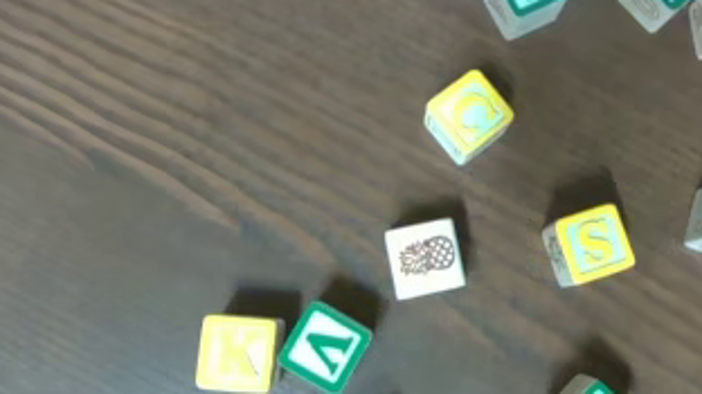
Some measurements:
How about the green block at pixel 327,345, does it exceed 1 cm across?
yes

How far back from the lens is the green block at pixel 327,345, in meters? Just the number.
0.309

